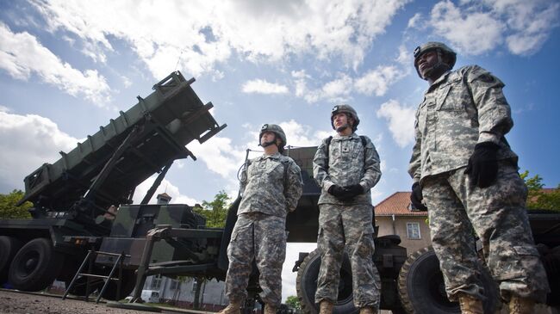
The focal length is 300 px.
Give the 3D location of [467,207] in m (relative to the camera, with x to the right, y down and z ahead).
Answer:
(0.98, 0.27, 1.55)

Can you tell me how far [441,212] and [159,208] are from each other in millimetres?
4865

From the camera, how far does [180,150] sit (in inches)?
295

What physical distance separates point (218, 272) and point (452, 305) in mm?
3276

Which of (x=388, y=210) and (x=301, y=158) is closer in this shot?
(x=301, y=158)

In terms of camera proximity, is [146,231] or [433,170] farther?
[146,231]

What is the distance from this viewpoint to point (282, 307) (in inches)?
360

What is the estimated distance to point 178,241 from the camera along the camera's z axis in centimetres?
452

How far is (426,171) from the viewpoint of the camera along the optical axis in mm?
1860

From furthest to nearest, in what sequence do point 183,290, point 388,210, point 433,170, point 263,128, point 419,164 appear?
point 183,290
point 388,210
point 263,128
point 419,164
point 433,170

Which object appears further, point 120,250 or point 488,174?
point 120,250

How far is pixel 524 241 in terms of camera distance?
1332 mm

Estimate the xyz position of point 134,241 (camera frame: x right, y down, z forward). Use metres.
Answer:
(-2.47, 1.44, 5.05)

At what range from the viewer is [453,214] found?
1693mm

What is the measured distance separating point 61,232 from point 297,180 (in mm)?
5542

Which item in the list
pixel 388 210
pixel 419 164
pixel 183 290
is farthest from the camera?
pixel 183 290

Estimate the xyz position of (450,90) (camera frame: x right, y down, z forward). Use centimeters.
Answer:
(113, -44, 197)

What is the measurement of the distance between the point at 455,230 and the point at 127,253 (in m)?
5.06

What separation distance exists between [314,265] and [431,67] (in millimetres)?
2765

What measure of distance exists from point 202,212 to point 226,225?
41.1ft

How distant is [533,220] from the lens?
368 centimetres

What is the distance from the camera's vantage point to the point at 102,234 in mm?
6641

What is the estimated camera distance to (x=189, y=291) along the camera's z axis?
1081 inches
